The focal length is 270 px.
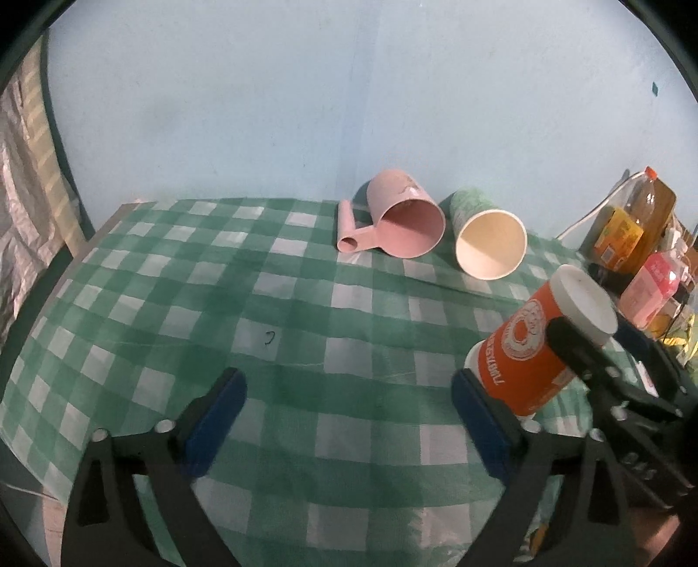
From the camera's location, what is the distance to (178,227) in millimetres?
274

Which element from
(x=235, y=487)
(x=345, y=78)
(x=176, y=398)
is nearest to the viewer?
(x=235, y=487)

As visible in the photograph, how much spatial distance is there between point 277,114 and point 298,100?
1.24 inches

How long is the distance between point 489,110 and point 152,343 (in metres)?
0.446

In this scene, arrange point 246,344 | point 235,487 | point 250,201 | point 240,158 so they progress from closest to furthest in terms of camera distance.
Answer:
point 235,487
point 246,344
point 240,158
point 250,201

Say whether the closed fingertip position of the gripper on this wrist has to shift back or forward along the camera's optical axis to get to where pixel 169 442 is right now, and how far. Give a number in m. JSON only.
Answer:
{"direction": "back", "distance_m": 0.074}

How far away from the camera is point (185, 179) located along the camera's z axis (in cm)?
30.7

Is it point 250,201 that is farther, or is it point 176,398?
point 250,201

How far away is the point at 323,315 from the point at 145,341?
15.3cm

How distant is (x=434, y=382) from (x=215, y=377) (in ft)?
0.521

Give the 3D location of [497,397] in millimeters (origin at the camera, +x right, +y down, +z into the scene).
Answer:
(102, 70, 152)

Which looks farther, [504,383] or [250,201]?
[250,201]

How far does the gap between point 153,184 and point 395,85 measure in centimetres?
36.2

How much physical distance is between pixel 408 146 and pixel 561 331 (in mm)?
286

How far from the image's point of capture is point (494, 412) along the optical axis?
7.4 cm

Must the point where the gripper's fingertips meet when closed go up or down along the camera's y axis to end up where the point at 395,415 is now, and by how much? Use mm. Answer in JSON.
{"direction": "down", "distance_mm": 47}

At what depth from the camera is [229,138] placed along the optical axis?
0.276 metres

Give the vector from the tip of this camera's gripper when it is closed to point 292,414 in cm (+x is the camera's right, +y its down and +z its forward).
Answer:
(-3.5, 4.2, 2.6)

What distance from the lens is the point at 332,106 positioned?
25.9 cm

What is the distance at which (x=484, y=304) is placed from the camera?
0.254 m

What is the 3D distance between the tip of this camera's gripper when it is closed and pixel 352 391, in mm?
54

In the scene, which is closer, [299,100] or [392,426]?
[392,426]

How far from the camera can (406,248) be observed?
0.290m

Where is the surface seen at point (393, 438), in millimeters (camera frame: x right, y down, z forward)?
(30, 93, 155)

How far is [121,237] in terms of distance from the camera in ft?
0.816

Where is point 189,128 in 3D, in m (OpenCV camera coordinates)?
(-0.205, -0.215, 0.254)

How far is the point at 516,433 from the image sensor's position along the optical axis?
62 millimetres
